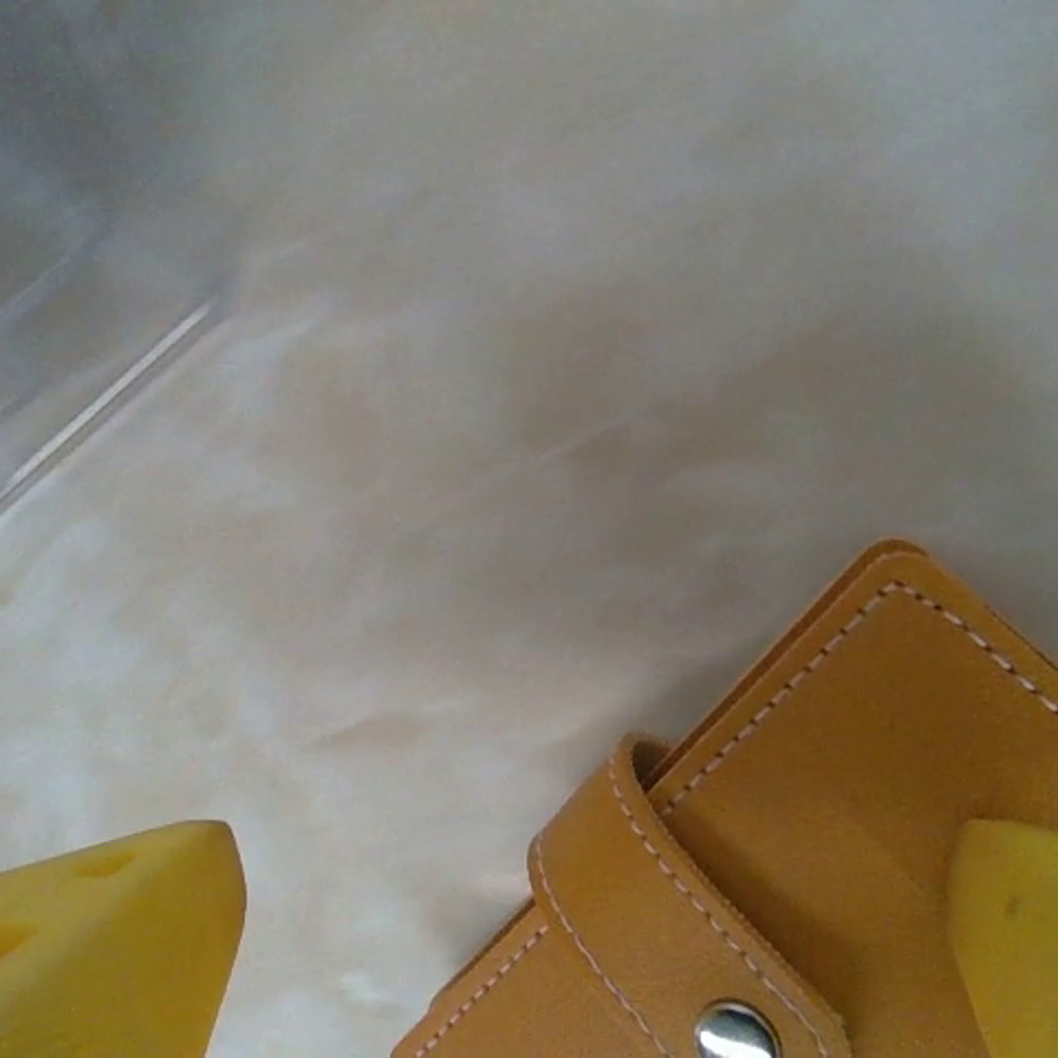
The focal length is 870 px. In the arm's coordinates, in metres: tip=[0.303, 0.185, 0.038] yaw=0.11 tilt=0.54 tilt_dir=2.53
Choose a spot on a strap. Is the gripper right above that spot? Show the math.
Strap: at (664, 946)
Spot straight below the gripper: (609, 859)
Error right in the picture ~ 0.006 m
Error up in the picture ~ -0.008 m
Picture right, in the arm's axes = (cos(yaw), sin(yaw)) = (cos(0.11), sin(0.11)) = (0.994, 0.110)
Picture up, in the arm's axes = (-sin(yaw), cos(yaw)) = (-0.110, 0.994)
Move = error right * picture right + error up * picture up = 0.006 * (0.994, 0.110) + (-0.008) * (-0.110, 0.994) = (0.007, -0.007) m
Goal = tip + move = (0.303, 0.185) + (0.007, -0.007) = (0.310, 0.178) m
Distance to move = sqrt(0.007**2 + (-0.007)**2) = 0.010 m
Lined up (within 0.02 m)? 0.010 < 0.02, so yes
